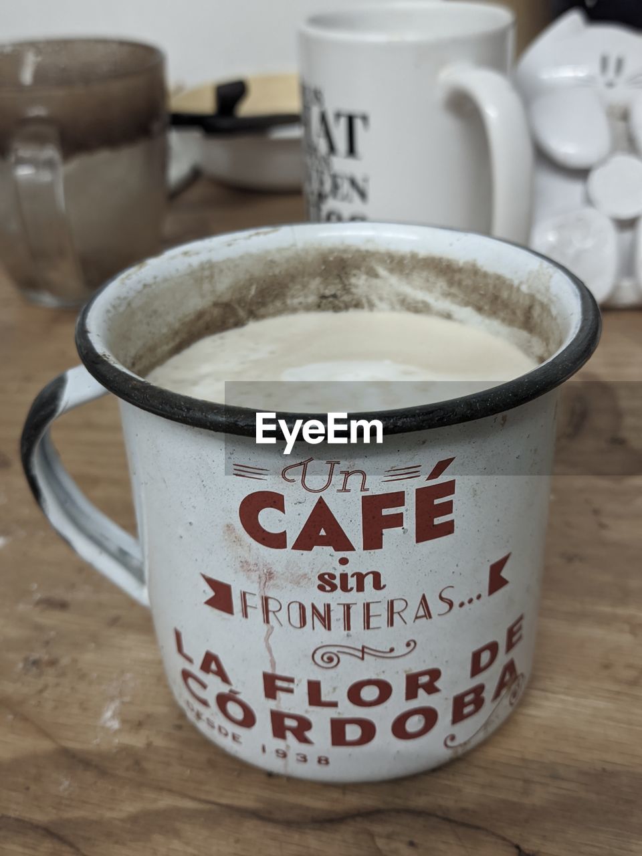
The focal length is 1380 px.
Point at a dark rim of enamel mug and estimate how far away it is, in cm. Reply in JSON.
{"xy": [388, 420], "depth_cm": 20.5}
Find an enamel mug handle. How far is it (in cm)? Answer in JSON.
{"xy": [69, 494], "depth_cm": 26.9}
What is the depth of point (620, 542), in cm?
31.1
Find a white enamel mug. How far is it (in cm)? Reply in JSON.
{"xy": [326, 531], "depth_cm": 21.8}
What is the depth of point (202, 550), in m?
0.230
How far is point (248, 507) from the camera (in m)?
0.220
